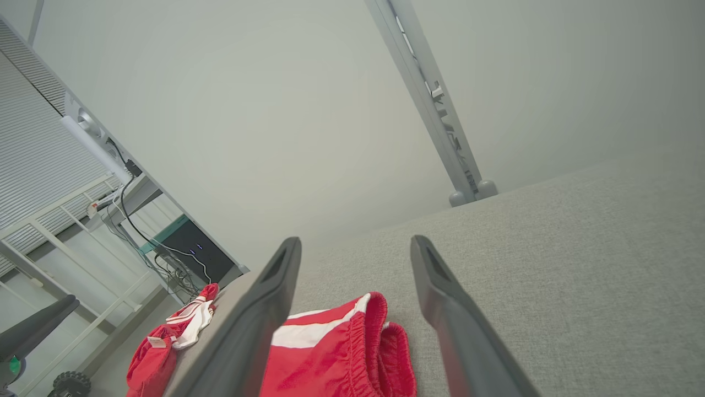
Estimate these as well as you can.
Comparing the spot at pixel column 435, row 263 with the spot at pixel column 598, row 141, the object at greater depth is the spot at pixel column 598, row 141.
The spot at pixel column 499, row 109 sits 55.2 cm from the camera.
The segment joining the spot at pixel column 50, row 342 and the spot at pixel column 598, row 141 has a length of 294.3 cm.
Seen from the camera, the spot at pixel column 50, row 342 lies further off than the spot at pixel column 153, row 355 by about 123.0 cm.
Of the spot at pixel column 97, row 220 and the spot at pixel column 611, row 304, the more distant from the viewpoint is the spot at pixel column 97, row 220.
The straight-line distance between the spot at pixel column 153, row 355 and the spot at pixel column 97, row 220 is 139.4 cm.
